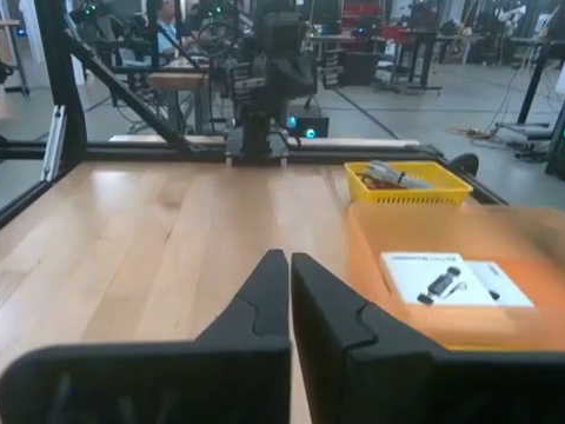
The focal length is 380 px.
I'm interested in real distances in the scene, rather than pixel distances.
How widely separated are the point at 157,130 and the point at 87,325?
0.46m

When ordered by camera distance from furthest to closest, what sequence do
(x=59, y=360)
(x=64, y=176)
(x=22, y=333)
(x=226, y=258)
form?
(x=64, y=176), (x=226, y=258), (x=22, y=333), (x=59, y=360)

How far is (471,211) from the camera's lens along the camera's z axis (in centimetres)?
47.0

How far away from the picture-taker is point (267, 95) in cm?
56.7

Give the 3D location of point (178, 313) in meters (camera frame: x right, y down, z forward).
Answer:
(-0.100, 0.098, 0.363)

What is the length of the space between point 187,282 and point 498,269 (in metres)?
0.34

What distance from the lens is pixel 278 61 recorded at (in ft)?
1.81

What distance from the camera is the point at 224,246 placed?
0.48 meters

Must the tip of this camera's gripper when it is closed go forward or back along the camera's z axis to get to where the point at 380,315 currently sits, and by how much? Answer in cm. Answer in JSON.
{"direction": "back", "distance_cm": 3.9}

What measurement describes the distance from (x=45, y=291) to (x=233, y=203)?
287 millimetres

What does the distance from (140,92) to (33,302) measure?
6.045ft

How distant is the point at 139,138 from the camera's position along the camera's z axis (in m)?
0.80

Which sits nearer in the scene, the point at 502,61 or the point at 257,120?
the point at 257,120

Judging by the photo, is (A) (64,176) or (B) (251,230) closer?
(B) (251,230)

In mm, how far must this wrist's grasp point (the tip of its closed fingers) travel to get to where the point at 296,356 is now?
215

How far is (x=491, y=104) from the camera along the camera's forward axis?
469.7 centimetres

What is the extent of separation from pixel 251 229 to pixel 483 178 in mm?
3245

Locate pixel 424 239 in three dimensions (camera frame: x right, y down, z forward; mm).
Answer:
(170, 33, 475)

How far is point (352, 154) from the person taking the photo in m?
0.79

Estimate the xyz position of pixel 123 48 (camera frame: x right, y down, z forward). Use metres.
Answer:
(-0.840, -0.859, 1.959)

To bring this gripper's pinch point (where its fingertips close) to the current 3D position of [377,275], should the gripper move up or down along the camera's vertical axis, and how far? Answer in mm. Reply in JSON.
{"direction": "down", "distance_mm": 36}

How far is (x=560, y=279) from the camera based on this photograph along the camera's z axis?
449 mm

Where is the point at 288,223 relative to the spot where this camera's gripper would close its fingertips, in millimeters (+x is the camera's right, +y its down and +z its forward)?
(5, -3, 434)

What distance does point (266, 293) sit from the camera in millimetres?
77

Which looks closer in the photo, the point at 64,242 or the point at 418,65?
the point at 64,242

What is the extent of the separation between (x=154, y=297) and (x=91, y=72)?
0.48m

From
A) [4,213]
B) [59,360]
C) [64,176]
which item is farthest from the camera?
[64,176]
